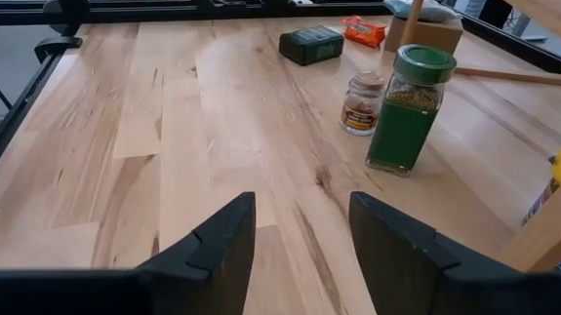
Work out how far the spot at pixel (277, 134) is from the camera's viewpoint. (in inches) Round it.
13in

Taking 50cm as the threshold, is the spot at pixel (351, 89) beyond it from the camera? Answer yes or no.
no

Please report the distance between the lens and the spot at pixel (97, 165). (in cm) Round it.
28cm

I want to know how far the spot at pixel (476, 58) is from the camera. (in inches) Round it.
21in

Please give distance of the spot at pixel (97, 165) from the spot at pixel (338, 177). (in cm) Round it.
22cm

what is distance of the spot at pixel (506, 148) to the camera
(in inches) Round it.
13in

